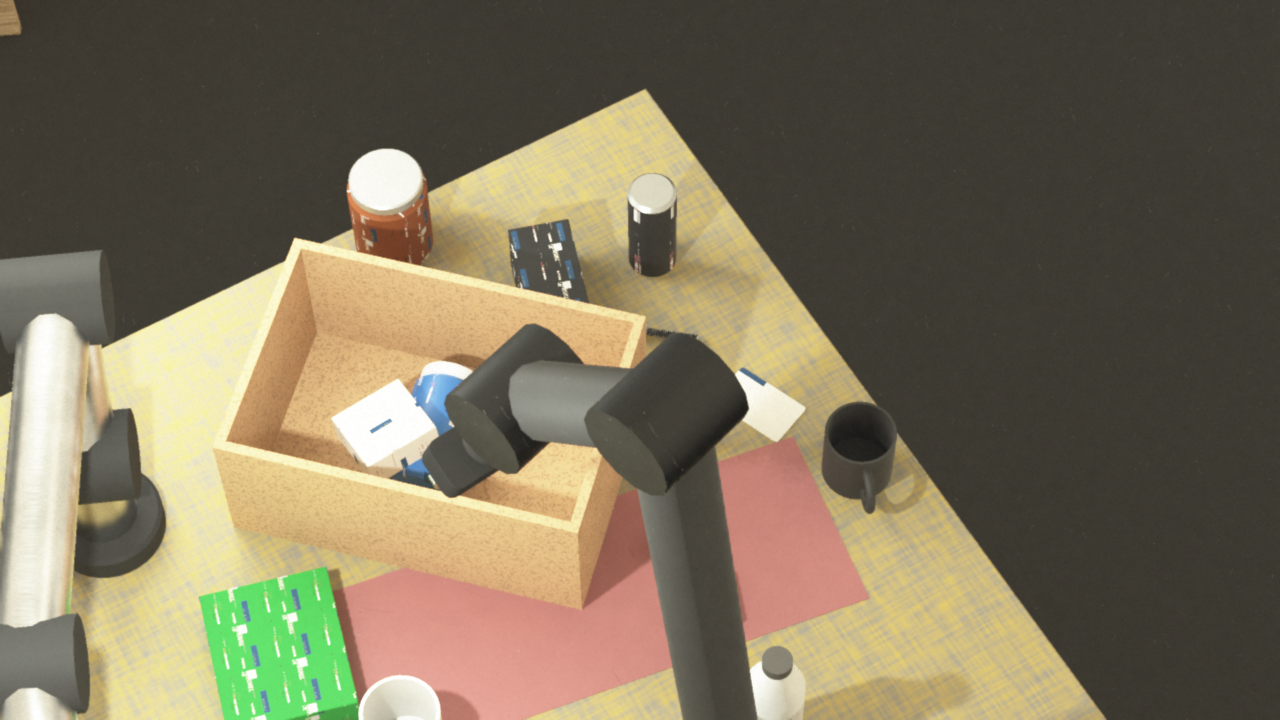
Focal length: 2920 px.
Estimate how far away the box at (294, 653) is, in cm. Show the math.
True span ~ 13.3 cm
Opposite edges: (214, 672), (343, 642)
Span in pixels = sqrt((343 - 214)**2 + (672 - 642)**2) = 132 px
Distance from the camera = focal length * true span / span in pixels = 2920 * 13.3 / 132 = 294.2 cm
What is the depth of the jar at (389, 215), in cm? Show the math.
True span ~ 12.4 cm
Opposite edges: (382, 149), (395, 260)
Span in pixels = sqrt((395 - 382)**2 + (260 - 149)**2) = 112 px
Distance from the camera = focal length * true span / span in pixels = 2920 * 12.4 / 112 = 323.3 cm
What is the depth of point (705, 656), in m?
2.512
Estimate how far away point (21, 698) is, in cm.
266.1
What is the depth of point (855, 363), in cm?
415.3
